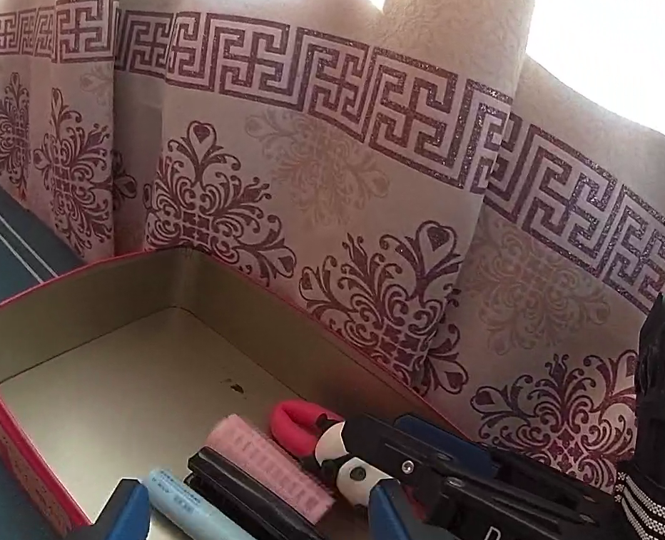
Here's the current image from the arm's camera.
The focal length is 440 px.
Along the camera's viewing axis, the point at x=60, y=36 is 23.1 cm out.
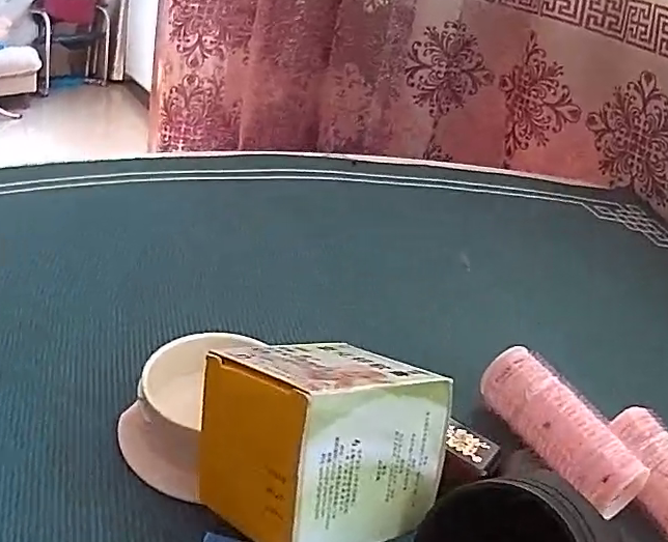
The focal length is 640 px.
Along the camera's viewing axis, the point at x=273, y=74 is 66.0 cm out.
